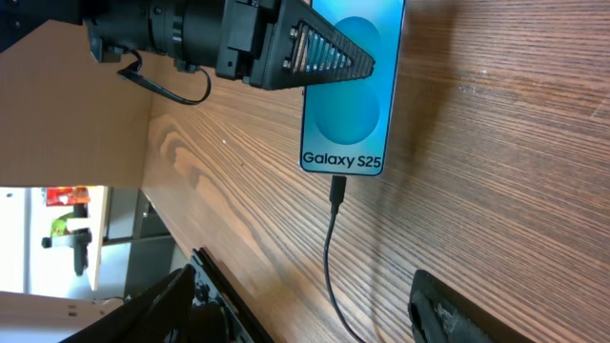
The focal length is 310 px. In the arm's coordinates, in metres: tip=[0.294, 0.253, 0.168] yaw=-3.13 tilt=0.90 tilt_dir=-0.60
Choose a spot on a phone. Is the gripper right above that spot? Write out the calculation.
Phone: at (348, 106)
Going straight down, the gripper lands at: (483, 227)
Gap right in the image ≈ -0.072 m
Gap up in the image ≈ 0.089 m
Image right, in the arm's axes = (cos(yaw), sin(yaw)) = (cos(-3.13), sin(-3.13)) = (-1.000, -0.012)
Image up, in the arm's axes = (-sin(yaw), cos(yaw)) = (0.012, -1.000)
Move = gap right * image right + gap up * image up = -0.072 * (-1.000, -0.012) + 0.089 * (0.012, -1.000) = (0.073, -0.088) m
Target = tip + move = (0.294, 0.253) + (0.073, -0.088) = (0.367, 0.165) m
Length of the move = sqrt(0.073^2 + (-0.088)^2) = 0.114 m
Lined up (within 0.02 m)? 0.114 >= 0.02, so no
